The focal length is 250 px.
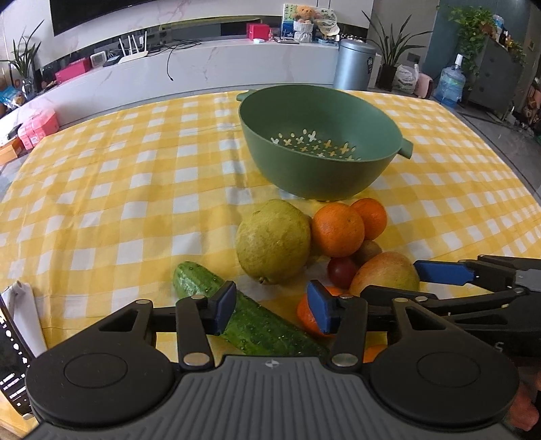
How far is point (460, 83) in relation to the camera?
1.63 meters

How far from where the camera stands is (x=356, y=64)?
1.33 metres

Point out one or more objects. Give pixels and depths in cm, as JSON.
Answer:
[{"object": "cucumber", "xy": [250, 318], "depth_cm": 16.9}]

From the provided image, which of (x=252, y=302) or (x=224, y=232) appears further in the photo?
(x=224, y=232)

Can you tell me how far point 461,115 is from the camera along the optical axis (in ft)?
5.88

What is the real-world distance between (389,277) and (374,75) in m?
2.04

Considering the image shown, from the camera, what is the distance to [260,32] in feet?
4.50

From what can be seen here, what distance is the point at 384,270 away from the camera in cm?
17.4

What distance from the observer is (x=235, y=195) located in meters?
0.29

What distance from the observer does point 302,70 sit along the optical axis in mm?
1525

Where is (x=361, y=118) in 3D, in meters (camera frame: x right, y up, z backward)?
(0.130, 0.156, -0.326)

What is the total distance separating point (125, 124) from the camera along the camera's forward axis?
40.1cm

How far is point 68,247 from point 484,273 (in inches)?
16.45

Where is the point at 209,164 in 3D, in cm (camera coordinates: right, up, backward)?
(-8.4, 8.4, -32.6)

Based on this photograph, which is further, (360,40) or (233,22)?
(360,40)

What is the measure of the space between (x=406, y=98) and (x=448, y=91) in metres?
2.02

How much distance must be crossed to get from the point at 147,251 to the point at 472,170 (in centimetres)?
57.2
